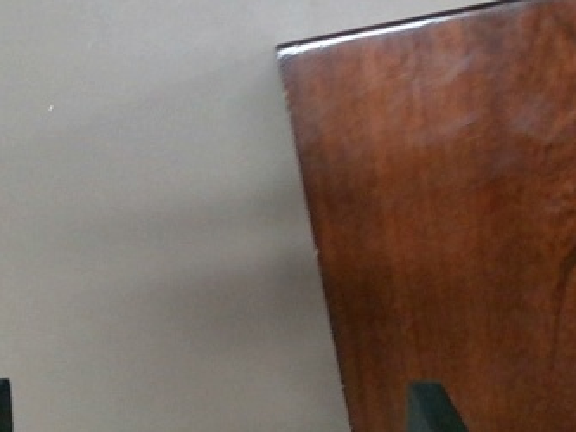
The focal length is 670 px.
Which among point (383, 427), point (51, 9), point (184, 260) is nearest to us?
point (383, 427)

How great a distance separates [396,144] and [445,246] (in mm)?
62

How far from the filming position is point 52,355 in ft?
1.99

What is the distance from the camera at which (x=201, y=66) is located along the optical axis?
0.55 metres

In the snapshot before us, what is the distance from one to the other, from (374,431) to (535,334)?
0.10m

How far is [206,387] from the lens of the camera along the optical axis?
0.61 metres

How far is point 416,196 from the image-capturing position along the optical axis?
361 mm

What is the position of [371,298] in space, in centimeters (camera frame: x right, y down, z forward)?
(4.5, 4.4, 37.5)

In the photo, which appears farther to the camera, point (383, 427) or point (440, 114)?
point (383, 427)

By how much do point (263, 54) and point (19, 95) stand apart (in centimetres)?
21.0

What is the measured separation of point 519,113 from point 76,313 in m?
0.42

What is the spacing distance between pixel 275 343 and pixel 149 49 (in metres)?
0.28

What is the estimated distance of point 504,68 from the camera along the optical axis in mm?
345

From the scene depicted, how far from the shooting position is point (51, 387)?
614mm

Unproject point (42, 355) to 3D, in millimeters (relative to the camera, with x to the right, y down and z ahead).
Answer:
(-221, 124, 606)

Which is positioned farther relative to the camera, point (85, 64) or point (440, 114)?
point (85, 64)

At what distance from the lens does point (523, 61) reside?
344 millimetres

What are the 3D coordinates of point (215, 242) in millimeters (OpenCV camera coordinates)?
(-63, 22, 582)

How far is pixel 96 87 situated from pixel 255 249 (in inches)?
7.61

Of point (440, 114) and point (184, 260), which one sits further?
point (184, 260)

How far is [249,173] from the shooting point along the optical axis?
56.8 cm

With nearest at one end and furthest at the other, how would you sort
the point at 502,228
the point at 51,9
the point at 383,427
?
1. the point at 502,228
2. the point at 383,427
3. the point at 51,9

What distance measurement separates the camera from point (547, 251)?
37.0 centimetres
